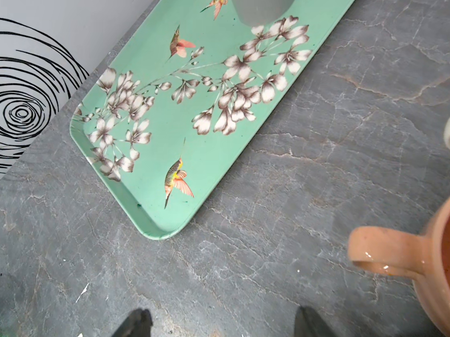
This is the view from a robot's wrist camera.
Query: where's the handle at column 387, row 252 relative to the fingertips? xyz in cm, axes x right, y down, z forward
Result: (8.6, -1.0, 4.4)
